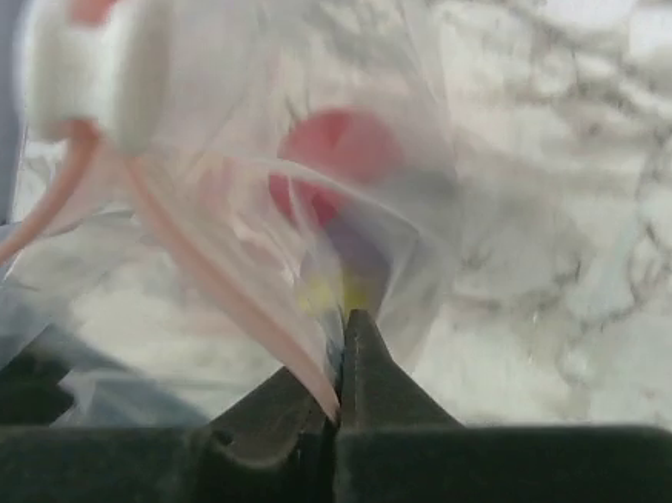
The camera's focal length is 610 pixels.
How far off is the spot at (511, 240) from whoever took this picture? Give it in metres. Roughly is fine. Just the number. 0.36
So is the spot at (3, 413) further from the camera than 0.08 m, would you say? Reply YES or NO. YES
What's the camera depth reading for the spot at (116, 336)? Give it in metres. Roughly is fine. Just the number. 0.53
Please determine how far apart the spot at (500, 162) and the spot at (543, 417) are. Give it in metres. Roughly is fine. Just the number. 0.16
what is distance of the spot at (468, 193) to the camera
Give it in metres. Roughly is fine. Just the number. 0.37
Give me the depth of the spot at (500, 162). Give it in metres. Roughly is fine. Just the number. 0.35
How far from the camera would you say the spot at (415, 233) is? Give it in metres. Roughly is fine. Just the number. 0.38
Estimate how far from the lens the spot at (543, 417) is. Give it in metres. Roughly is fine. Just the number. 0.36
